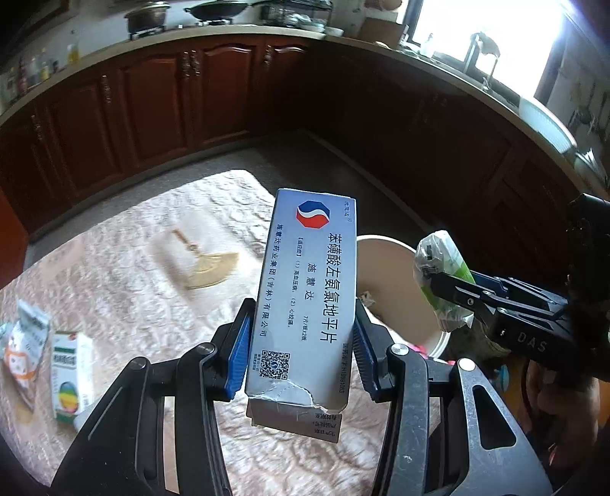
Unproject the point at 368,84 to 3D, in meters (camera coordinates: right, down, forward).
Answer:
(0.375, -0.923, 1.035)

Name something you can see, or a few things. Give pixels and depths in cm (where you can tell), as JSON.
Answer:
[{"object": "crumpled wrapper", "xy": [23, 343]}, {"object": "bucket", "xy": [392, 267], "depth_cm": 49.1}, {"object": "pink quilted cloth", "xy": [152, 275], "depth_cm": 24.6}, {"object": "tissue pack", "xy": [443, 252], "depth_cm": 15.8}, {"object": "silver-blue medicine box", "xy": [305, 298], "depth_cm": 10.9}]

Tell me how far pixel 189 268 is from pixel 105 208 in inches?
47.04

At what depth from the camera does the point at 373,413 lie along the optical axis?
170 millimetres

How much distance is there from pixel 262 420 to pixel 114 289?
0.835 ft

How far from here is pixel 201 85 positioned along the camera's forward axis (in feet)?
3.02

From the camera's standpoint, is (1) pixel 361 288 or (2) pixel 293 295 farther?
(1) pixel 361 288

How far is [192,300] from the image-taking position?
0.24 meters

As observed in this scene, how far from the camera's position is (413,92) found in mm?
864

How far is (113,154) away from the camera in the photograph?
2.798 feet

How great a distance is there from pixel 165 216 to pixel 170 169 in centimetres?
113.6

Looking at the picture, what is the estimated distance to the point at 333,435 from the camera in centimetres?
7.9

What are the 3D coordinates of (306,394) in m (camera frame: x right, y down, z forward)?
(0.002, 0.063, 0.089)

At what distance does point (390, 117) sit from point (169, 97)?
1.16 m

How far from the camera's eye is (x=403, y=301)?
19.94 inches

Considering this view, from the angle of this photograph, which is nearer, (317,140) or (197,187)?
(197,187)

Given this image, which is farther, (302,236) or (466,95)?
(466,95)

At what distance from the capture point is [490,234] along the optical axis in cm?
86.0
